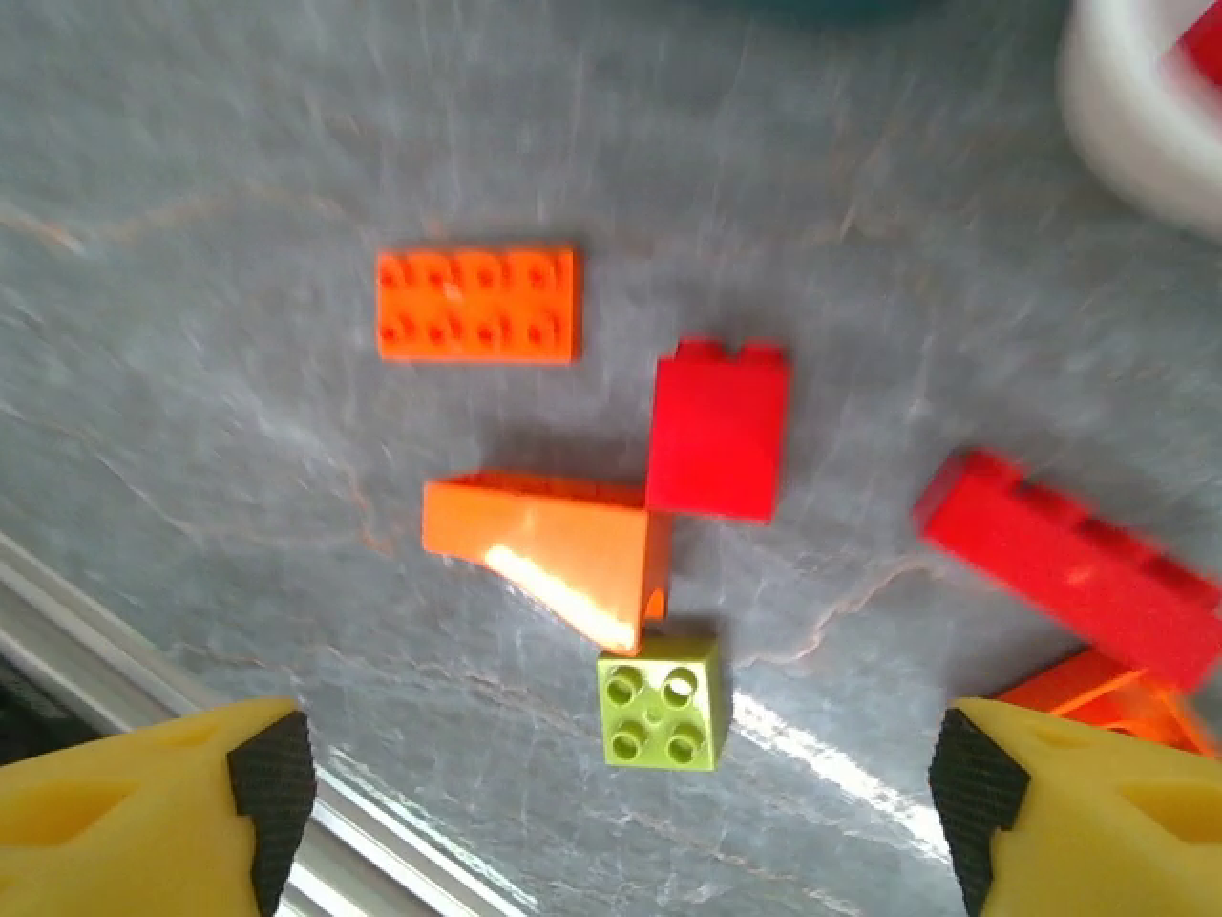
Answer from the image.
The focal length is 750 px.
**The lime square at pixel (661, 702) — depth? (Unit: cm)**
20.5 cm

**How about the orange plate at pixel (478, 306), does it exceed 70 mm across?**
no

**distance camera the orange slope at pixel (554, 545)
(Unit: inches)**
7.7 in

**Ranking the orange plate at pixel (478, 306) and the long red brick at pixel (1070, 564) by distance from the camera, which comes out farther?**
the orange plate

